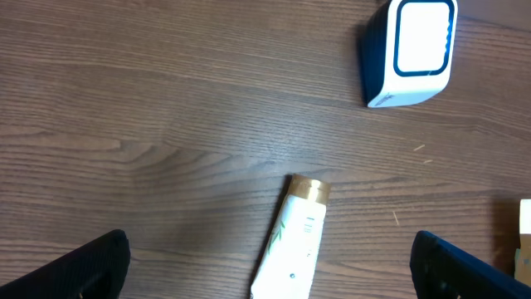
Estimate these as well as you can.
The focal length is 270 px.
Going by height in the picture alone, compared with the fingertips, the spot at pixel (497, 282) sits lower.
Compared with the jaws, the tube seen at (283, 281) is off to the right.
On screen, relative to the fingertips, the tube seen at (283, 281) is lower.
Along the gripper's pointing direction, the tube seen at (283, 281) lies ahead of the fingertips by 13.3 centimetres.
